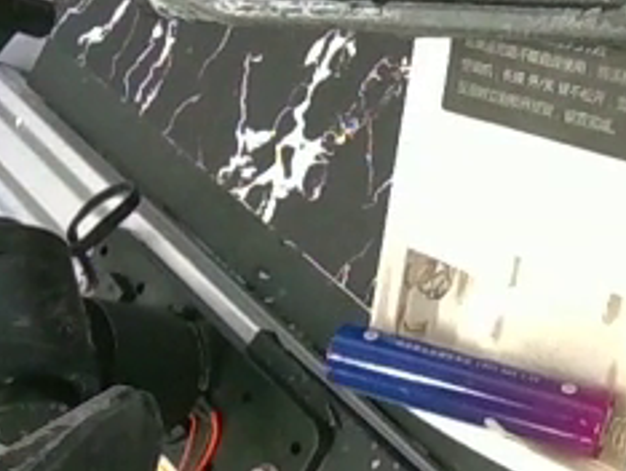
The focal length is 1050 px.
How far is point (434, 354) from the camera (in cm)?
15.3
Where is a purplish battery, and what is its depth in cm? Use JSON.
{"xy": [466, 384], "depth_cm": 15.0}
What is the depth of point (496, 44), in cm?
14.2
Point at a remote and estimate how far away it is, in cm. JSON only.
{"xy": [531, 260], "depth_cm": 14.6}
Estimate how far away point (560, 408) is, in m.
0.145
